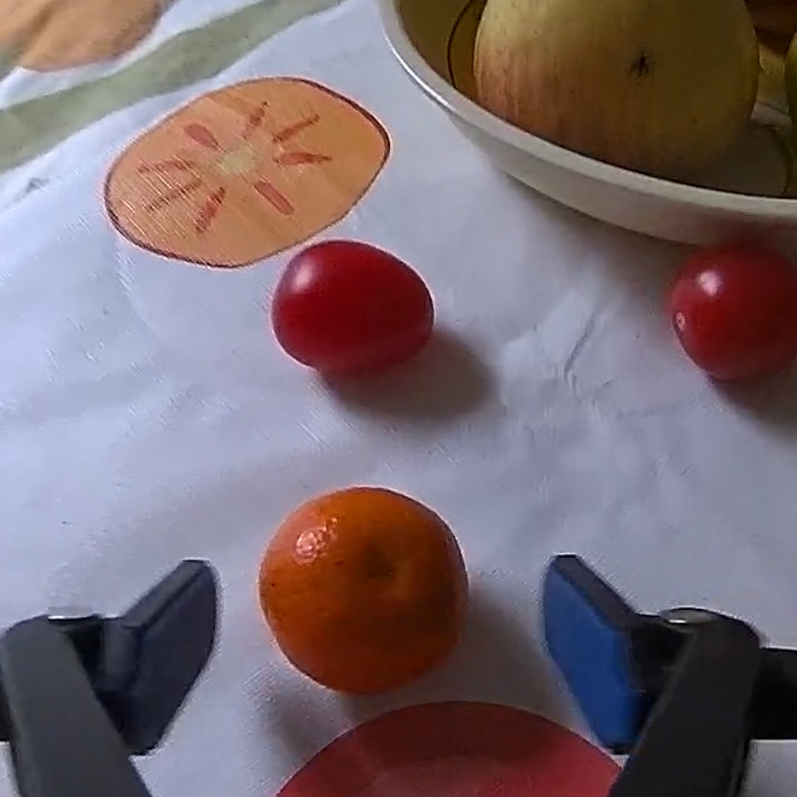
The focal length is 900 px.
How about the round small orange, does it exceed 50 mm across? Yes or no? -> No
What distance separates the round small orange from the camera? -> Maybe 147 mm.
